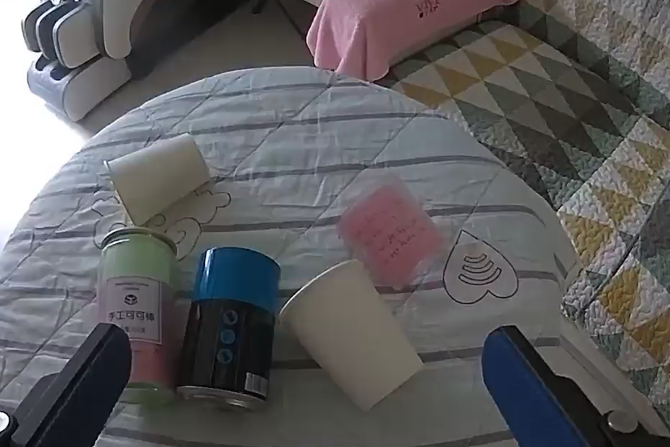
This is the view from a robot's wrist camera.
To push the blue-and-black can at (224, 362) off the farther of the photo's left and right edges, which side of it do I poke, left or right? Left.
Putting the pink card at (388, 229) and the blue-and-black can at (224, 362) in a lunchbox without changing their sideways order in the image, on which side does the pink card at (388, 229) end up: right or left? Right.
